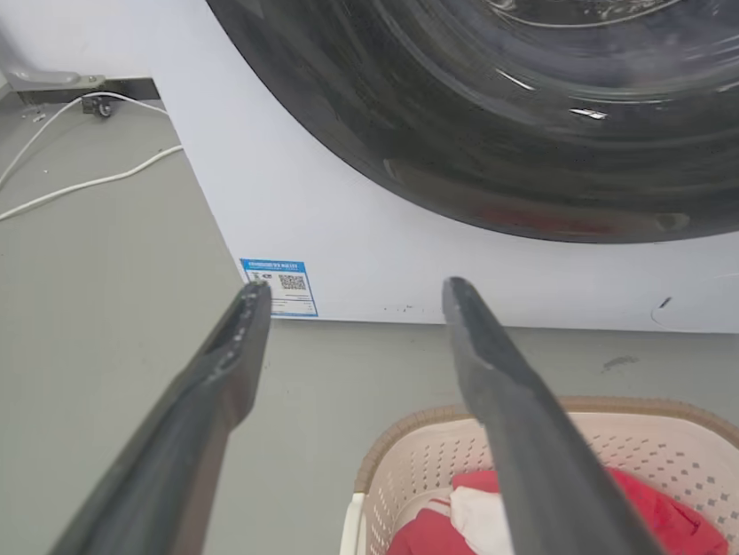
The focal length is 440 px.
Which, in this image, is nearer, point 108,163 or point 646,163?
point 646,163

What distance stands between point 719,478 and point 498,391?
0.381m

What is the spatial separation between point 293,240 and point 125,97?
82.4cm

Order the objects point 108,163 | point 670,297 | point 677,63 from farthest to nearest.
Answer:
point 108,163 > point 670,297 > point 677,63

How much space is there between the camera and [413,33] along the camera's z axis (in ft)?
0.810

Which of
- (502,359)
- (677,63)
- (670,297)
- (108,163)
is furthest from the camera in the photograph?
(108,163)

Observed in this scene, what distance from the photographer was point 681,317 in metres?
0.476

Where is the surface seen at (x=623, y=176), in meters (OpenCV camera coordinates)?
(0.166, -0.067, 0.279)

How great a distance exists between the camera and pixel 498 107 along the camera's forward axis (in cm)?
27.1

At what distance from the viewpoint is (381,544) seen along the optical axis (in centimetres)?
37.0

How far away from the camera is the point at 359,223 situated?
398 mm

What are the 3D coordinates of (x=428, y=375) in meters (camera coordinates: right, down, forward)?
(0.071, 0.118, 0.525)

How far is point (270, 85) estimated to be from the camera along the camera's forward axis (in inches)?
10.34

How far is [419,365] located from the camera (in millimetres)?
533

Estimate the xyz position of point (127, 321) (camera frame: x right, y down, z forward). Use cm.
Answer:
(-34.3, 6.3, 60.7)

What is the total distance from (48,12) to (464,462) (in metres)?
1.107

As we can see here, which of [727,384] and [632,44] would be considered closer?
[632,44]

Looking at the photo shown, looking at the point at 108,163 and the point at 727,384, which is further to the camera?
the point at 108,163

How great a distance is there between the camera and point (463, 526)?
378 mm

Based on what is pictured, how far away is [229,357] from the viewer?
0.280 ft

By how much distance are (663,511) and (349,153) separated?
1.309 feet

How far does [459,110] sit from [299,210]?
178 mm

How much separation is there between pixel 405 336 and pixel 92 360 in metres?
0.419
